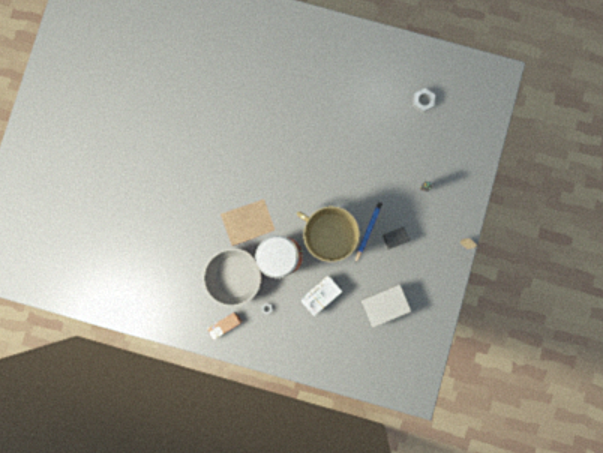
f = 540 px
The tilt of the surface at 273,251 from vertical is 90°.
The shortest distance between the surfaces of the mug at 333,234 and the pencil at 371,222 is 0.01m.
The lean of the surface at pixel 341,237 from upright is 90°.
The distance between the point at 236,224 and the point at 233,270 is 0.09m.
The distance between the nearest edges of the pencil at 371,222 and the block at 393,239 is 0.02m.
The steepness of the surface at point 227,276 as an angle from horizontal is 0°.
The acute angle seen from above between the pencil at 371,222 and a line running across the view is 67°.
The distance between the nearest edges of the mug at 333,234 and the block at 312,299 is 0.03m.
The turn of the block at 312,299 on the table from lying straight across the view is 41°.
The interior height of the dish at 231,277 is 0.04m.
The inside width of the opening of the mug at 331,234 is 0.09m.
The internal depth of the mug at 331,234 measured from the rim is 0.10m.
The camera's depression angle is 85°.
